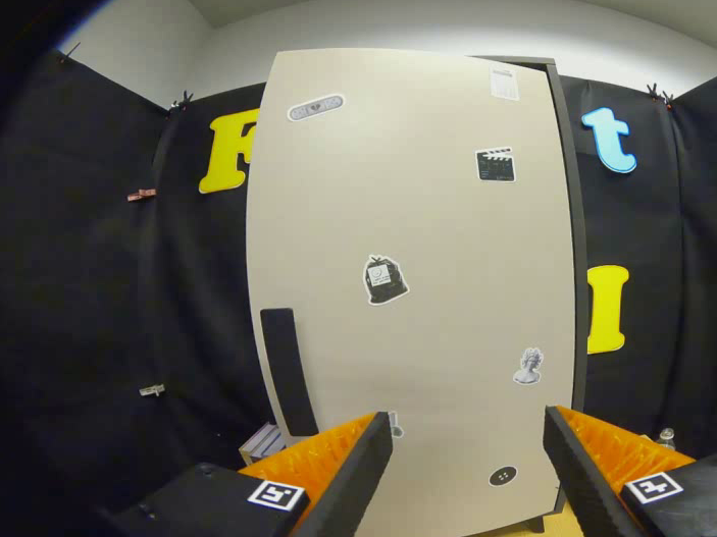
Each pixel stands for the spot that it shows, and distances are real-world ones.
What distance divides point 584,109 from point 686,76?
27.75 inches

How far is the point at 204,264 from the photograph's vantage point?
0.916 metres

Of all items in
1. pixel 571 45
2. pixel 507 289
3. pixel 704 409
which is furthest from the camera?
pixel 571 45

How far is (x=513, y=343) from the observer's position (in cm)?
29.9

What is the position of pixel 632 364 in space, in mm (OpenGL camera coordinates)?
(843, -366, -756)

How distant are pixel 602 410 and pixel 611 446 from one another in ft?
3.568

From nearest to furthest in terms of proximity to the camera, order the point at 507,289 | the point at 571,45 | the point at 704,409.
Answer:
the point at 507,289 < the point at 704,409 < the point at 571,45

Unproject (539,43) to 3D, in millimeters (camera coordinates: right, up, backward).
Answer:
(553, 961, -815)

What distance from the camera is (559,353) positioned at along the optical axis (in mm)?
300

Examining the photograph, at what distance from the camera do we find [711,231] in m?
0.578

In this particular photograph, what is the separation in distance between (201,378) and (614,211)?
138.7 cm

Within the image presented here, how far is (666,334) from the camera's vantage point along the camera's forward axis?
720 mm

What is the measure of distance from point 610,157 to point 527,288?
86.5cm

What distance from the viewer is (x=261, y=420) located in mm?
888

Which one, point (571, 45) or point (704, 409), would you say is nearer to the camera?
point (704, 409)

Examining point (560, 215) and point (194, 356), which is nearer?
point (560, 215)

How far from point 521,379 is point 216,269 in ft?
2.786

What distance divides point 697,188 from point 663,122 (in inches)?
12.76

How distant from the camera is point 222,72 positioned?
99.2 cm

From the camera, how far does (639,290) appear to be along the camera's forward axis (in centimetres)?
75.0

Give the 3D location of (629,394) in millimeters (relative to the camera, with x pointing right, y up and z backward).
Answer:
(854, -501, -758)

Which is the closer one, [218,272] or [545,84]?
[545,84]

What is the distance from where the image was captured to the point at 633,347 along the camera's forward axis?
29.74 inches
